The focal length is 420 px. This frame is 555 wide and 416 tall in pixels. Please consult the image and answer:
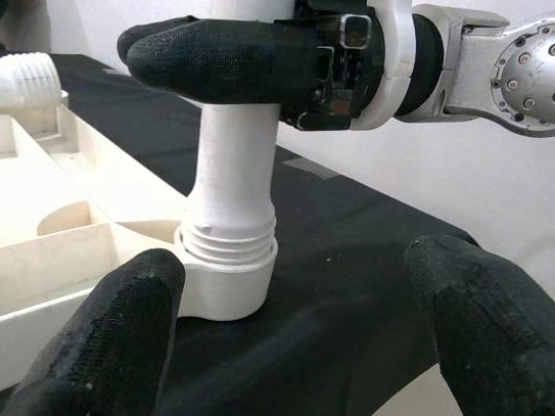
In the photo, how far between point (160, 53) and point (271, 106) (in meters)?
0.061

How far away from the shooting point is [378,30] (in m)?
0.183

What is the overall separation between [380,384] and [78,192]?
252mm

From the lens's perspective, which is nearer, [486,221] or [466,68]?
[466,68]

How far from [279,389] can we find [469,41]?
21.2cm

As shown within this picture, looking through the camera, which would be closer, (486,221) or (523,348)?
(523,348)

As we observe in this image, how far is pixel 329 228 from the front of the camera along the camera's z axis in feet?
1.247

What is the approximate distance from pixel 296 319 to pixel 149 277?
19.4cm

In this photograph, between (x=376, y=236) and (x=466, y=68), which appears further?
(x=376, y=236)

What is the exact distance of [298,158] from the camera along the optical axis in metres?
0.526

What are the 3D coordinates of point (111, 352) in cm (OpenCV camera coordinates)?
(-2.6, 2.3, 6.4)

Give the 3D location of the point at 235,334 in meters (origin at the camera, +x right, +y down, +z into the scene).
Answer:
(-0.025, 0.075, 0.240)

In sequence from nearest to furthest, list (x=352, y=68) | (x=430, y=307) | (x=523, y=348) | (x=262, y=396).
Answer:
(x=523, y=348)
(x=430, y=307)
(x=352, y=68)
(x=262, y=396)

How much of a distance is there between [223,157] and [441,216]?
0.325m

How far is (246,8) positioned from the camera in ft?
0.558

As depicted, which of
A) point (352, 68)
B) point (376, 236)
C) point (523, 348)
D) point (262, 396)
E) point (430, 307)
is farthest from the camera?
point (376, 236)

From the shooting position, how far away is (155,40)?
0.149 metres

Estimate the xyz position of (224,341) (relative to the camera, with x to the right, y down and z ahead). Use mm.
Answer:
(-30, 77, 234)

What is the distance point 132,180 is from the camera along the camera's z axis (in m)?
0.344

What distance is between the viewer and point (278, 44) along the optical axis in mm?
159

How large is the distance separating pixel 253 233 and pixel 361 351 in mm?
121

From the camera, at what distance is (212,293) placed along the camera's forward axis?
0.229 meters

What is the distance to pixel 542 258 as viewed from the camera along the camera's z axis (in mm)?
394
